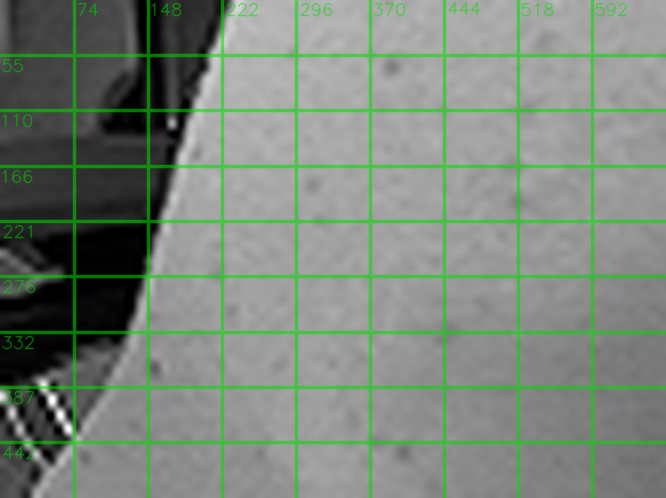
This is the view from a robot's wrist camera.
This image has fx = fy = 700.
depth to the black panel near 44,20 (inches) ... 21.2
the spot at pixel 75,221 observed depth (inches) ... 9.2
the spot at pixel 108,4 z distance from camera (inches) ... 20.2
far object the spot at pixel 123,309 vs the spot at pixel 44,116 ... spot at pixel 44,116
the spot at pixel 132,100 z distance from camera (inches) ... 19.8
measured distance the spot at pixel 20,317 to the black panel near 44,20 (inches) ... 15.7
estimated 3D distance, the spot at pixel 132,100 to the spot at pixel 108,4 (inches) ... 3.0
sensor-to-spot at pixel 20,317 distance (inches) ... 8.5
